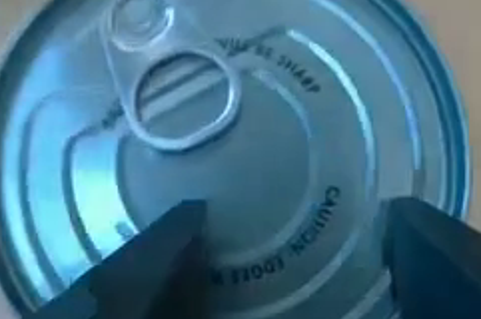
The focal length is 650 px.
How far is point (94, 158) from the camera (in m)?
0.110
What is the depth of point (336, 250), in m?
0.107
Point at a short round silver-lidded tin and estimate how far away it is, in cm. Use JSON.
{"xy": [226, 74], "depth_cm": 10.9}
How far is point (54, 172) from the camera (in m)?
0.110
